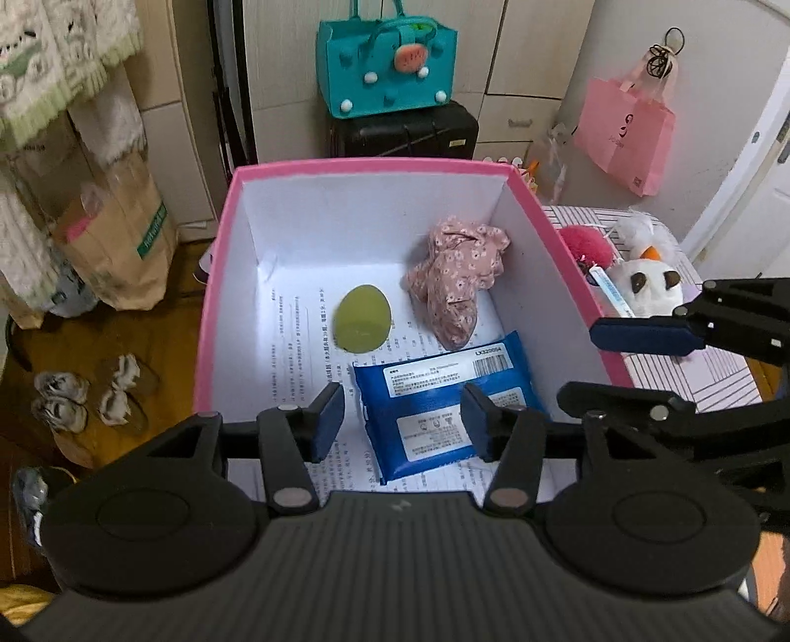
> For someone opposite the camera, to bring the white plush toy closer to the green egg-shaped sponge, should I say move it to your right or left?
Right
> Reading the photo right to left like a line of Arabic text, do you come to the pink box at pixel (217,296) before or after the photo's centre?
After
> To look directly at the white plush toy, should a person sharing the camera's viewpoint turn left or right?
Right
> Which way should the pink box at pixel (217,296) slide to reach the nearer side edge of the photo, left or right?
Left
